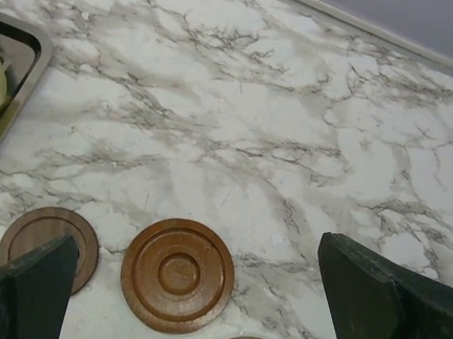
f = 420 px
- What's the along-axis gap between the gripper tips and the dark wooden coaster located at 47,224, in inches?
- Close to 5.8 in.
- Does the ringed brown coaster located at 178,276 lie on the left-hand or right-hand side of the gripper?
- Left!
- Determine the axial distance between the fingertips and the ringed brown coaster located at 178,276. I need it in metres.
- That'd be 0.110 m.
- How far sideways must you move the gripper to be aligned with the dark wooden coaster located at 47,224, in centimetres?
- Just about 15.2 cm left.
